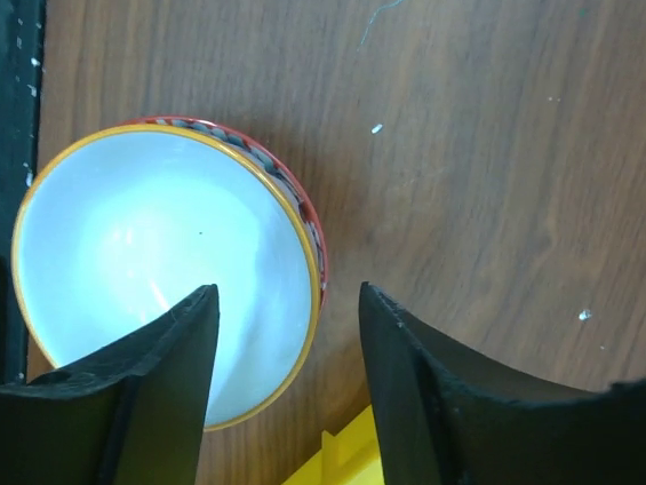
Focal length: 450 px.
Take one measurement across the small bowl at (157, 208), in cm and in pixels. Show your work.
Physical size ≈ 10.7 cm
Opposite edges: (24, 199), (316, 319)
Size in pixels = sqrt((316 - 24)^2 + (319 - 199)^2) = 316 px
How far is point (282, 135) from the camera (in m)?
0.21
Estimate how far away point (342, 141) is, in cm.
21.1
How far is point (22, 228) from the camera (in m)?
0.15
